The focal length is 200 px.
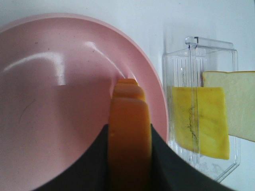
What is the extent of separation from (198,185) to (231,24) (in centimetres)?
45.0

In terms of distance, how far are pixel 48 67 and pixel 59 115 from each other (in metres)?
0.042

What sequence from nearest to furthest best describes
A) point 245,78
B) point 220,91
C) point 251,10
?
point 220,91 → point 245,78 → point 251,10

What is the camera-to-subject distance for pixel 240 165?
472 mm

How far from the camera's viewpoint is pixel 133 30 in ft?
0.767

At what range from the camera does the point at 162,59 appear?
271 mm

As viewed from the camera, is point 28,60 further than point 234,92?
No

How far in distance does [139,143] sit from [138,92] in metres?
0.035

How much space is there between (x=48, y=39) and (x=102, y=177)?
12.3 centimetres

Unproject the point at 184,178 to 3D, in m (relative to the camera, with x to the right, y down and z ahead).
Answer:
(0.019, 0.030, 0.065)

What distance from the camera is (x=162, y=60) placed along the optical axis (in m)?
0.271

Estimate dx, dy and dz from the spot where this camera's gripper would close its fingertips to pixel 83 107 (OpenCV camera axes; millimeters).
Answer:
(-40, -12, 65)

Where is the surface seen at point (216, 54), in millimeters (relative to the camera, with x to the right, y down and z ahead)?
(157, -56, 348)

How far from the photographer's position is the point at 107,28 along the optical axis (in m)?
0.172

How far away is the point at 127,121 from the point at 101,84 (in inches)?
4.63

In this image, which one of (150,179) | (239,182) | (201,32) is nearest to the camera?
(150,179)

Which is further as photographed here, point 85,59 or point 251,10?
point 251,10

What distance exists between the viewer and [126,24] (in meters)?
0.227

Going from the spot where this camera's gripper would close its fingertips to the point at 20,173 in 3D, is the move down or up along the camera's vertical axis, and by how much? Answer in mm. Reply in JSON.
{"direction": "down", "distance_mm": 34}

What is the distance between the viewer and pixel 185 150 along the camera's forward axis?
25.6cm

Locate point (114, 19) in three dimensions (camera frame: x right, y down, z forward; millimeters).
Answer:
(-13, -74, 215)

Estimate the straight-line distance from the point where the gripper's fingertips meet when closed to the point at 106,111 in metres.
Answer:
0.084

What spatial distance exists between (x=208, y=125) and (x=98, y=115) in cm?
12.7

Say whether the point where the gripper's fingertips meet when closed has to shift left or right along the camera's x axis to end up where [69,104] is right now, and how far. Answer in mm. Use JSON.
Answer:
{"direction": "left", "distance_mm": 51}

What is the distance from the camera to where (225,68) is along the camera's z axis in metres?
0.339

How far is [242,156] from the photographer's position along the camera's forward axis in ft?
1.577

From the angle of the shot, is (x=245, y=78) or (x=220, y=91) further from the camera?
(x=245, y=78)
